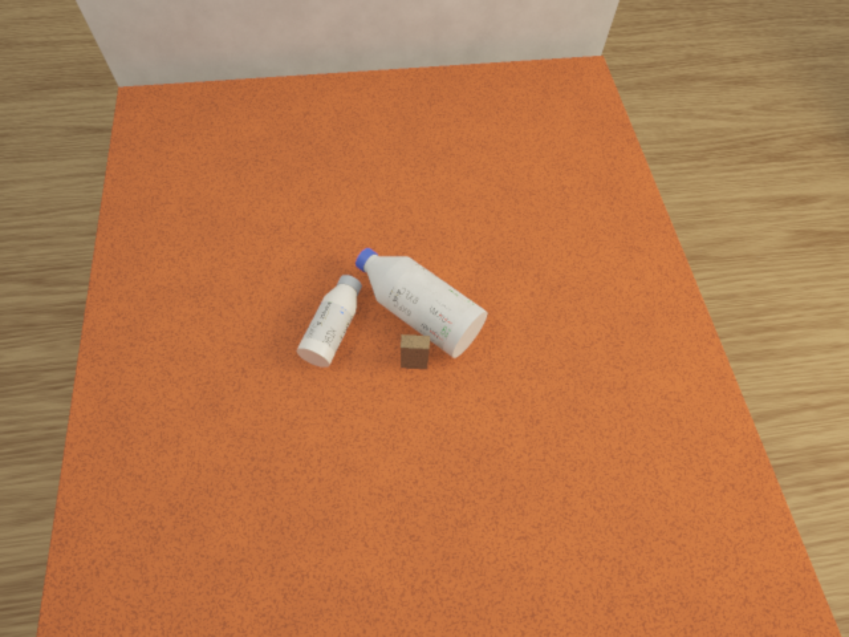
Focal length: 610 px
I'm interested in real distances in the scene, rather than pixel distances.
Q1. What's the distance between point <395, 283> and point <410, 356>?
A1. 9.2 cm.

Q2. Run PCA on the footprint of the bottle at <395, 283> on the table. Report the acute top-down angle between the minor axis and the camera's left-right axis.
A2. 54°.

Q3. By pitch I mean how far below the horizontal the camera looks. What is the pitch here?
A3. 61°.

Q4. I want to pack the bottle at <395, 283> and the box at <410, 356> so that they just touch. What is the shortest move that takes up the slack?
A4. 0.9 cm.

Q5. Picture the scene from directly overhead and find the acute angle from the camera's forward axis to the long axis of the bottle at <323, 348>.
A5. 17°.

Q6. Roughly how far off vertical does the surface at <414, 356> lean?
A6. 0°.

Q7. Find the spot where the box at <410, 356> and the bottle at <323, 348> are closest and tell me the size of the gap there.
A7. 7.4 cm.

